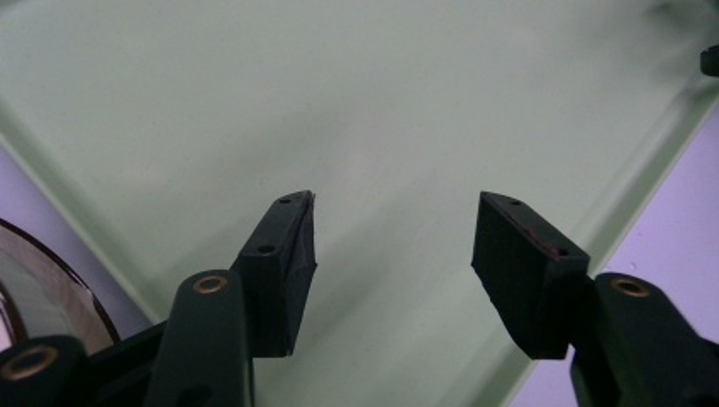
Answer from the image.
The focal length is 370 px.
Question: So how far away from us is point <677, 150> in this picture? Report lengths in centimeters. Just the number.
Answer: 19.5

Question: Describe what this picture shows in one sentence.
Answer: Two dark gripper fingers are held open above an empty, pale tray on a light purple surface, with part of a rounded, dark-rimmed object at the lower left.

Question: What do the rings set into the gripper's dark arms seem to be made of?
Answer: Brass or a similar metal

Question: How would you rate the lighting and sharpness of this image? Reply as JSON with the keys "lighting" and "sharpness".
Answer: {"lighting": "dim", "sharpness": "slightly soft"}

Question: Give the depth of the tray floor at <356, 109> relative to the camera. Report lengths in centimeters. Just the number.
Answer: 17.6

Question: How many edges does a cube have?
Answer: Twelve edges

Question: How far does the camera sit from point <243, 267>? Report lengths in centimeters. Just the number.
Answer: 7.5

